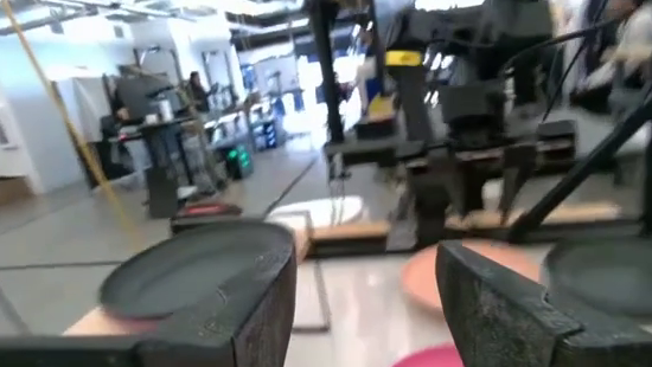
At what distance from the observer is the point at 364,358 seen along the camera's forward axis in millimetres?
462

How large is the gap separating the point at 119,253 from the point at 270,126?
2531 mm

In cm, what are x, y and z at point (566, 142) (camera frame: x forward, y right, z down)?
(39.2, 24.8, -4.2)

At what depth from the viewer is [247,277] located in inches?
3.18

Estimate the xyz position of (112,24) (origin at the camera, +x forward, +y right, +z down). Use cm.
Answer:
(500.0, -274.2, -204.1)

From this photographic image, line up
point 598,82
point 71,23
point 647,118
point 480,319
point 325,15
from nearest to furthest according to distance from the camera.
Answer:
point 480,319
point 647,118
point 325,15
point 598,82
point 71,23

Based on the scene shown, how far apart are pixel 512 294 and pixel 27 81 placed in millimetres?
6272

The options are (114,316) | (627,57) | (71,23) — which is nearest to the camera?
(114,316)

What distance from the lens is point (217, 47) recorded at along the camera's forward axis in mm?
4968

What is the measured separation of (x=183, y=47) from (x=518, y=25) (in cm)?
518.7

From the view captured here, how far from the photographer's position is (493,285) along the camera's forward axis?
74mm

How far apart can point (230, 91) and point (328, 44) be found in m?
4.161

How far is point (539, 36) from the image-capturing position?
0.369m

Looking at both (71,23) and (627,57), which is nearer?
(627,57)

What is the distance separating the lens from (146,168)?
362.0cm

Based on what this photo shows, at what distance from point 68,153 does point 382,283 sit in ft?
19.110

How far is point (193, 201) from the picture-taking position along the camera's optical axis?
3.777 meters

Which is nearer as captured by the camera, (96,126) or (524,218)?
(524,218)

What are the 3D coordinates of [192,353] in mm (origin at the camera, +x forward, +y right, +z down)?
(47, -16, 21)

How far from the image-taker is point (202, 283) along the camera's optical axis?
40.3 centimetres

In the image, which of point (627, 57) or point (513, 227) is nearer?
point (513, 227)

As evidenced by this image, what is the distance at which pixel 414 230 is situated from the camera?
73.9 cm

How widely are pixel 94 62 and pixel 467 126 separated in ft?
18.994
